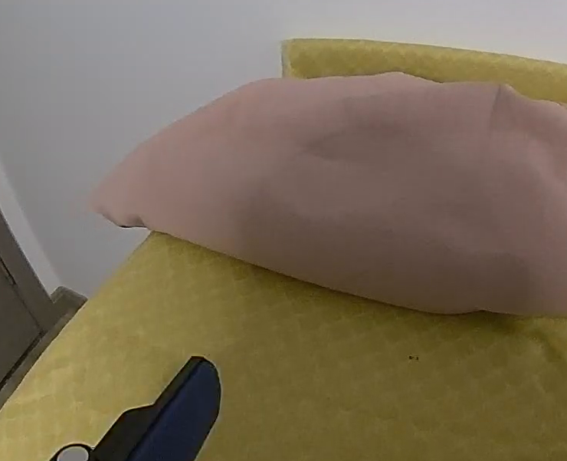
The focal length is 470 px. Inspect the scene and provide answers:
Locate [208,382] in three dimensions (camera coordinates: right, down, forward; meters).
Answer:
(-0.019, 0.036, 0.111)

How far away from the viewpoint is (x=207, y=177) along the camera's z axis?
0.982 feet

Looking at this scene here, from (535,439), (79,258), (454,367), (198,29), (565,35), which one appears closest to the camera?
(535,439)

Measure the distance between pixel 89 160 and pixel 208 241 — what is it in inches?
25.38

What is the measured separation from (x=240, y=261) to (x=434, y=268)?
0.382 feet

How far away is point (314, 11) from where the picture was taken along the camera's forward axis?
17.88 inches

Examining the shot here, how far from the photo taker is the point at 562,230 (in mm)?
188

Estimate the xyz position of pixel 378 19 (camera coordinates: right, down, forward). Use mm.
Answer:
(83, -204, 424)

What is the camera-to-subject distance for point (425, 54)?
0.41m

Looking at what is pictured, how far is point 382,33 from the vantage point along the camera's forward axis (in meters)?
0.43

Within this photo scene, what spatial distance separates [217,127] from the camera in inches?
13.64

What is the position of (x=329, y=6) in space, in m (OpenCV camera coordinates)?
(0.037, -0.223, 0.442)

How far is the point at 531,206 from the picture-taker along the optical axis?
0.660 ft

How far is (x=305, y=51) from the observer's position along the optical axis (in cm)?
47.0

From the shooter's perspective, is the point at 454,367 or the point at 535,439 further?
the point at 454,367

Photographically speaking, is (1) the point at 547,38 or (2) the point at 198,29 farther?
(2) the point at 198,29

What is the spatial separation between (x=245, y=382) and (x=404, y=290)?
0.284ft

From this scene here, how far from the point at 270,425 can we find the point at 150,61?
551 millimetres

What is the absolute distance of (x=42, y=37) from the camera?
2.323 feet

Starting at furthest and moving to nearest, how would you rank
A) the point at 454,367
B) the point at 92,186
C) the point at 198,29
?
the point at 92,186
the point at 198,29
the point at 454,367

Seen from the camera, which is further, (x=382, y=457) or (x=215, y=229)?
(x=215, y=229)

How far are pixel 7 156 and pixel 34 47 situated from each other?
15.28 inches

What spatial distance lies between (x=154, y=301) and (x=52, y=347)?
6.8cm
